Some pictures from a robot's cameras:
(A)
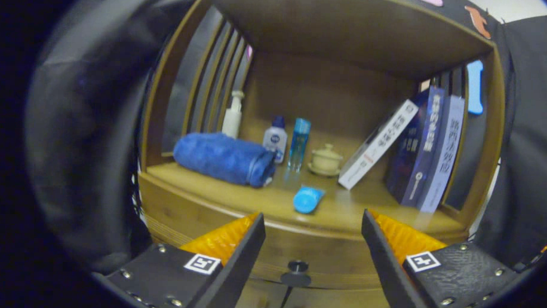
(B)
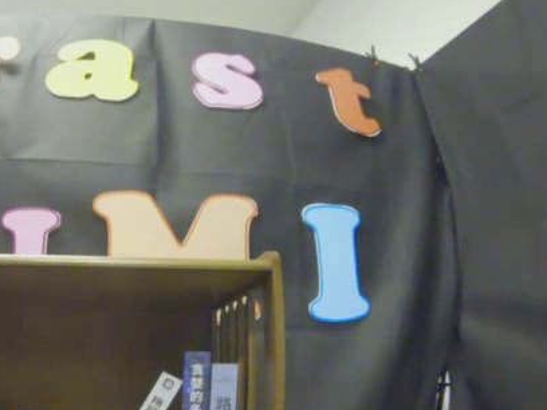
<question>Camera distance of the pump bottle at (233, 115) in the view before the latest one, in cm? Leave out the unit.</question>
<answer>48.0</answer>
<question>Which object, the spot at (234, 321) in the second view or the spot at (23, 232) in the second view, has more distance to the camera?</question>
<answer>spot at (23, 232) in the second view</answer>
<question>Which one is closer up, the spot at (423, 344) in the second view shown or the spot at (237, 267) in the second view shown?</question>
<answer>spot at (237, 267) in the second view shown</answer>
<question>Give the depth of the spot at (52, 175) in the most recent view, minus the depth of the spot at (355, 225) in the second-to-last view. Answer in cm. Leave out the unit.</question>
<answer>63.9</answer>
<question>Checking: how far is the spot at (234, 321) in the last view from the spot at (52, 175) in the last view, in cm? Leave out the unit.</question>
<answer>54.7</answer>
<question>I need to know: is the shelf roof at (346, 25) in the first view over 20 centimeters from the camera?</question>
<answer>Yes.</answer>
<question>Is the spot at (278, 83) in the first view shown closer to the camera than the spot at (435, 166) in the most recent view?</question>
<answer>Yes.</answer>
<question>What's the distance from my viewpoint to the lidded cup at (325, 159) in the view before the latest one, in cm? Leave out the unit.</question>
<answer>43.6</answer>
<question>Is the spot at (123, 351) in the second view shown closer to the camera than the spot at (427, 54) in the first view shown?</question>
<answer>No.</answer>
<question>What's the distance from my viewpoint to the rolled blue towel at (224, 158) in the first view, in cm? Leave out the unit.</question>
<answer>30.1</answer>
